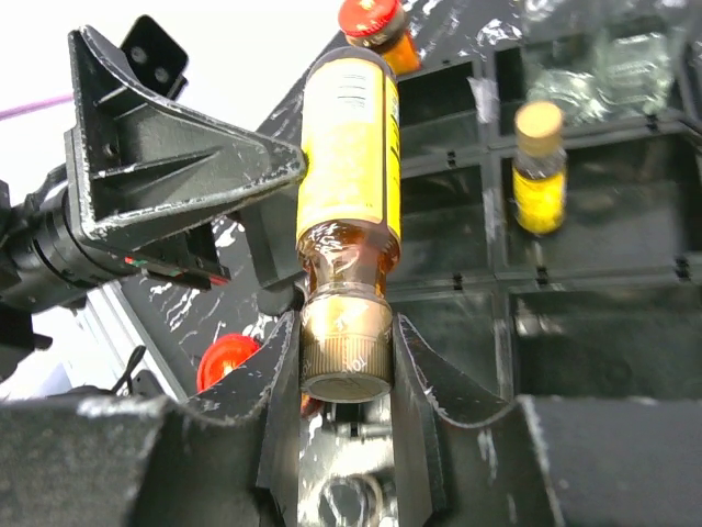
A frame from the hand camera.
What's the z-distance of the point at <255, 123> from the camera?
Around 65.1 cm.

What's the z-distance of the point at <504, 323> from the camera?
Around 32.4 cm.

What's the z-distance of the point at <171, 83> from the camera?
Around 26.6 cm.

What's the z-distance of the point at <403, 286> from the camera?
Around 37.2 cm.

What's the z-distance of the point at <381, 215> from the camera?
Around 14.7 cm.

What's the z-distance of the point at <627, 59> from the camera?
Around 38.2 cm.

